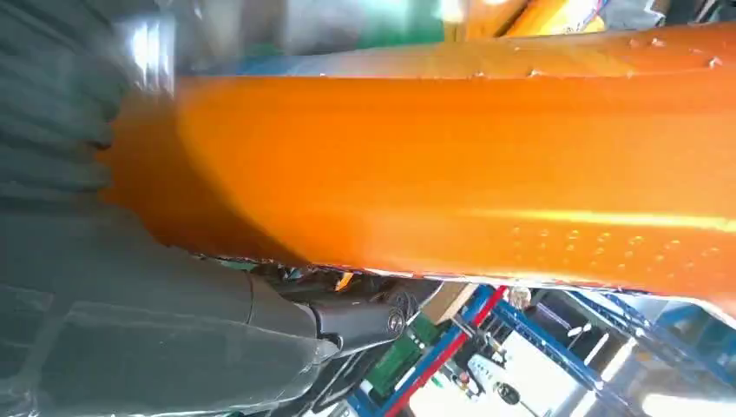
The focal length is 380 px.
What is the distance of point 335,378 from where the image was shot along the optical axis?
826 millimetres

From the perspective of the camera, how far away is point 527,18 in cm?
57.0
